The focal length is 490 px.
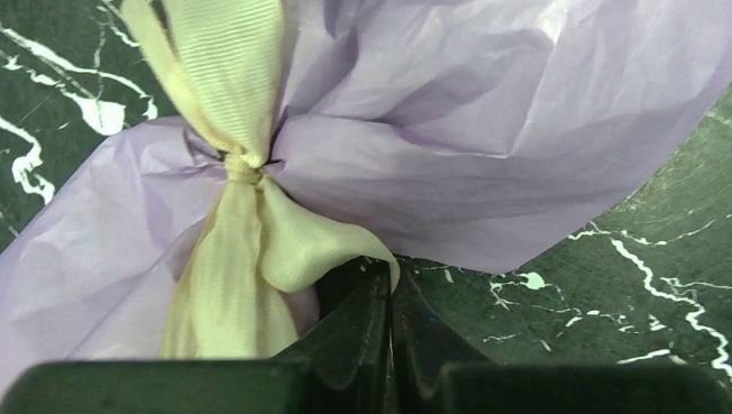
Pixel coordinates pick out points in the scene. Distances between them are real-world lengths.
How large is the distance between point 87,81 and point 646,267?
20.7 centimetres

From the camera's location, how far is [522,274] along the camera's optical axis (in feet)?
0.53

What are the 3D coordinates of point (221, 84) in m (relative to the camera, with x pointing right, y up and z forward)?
(-0.033, 0.028, 0.116)

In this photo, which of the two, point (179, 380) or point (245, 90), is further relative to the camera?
point (245, 90)

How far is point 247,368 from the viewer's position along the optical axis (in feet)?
0.11

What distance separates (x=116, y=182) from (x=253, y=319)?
0.07 m

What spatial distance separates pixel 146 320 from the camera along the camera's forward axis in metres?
0.13

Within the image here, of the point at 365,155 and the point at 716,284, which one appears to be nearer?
the point at 365,155

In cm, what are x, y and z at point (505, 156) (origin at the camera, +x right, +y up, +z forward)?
(2.8, 1.0, 9.5)

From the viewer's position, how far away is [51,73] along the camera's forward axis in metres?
0.19

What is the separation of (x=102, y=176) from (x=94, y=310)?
0.04m

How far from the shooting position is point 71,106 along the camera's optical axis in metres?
0.19

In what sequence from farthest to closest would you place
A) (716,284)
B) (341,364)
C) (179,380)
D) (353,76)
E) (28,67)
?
1. (28,67)
2. (716,284)
3. (353,76)
4. (341,364)
5. (179,380)

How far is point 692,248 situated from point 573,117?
0.293 ft

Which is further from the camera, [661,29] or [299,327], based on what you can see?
[299,327]

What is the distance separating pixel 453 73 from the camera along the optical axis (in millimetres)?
94

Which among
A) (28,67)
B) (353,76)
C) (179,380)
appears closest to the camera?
(179,380)

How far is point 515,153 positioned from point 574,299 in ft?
0.28

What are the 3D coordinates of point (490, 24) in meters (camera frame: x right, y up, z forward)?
(0.023, 0.034, 0.088)

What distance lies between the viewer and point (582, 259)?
0.507ft

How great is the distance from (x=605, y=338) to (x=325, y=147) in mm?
117

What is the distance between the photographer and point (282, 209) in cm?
11.8

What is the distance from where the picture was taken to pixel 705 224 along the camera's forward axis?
0.471 feet
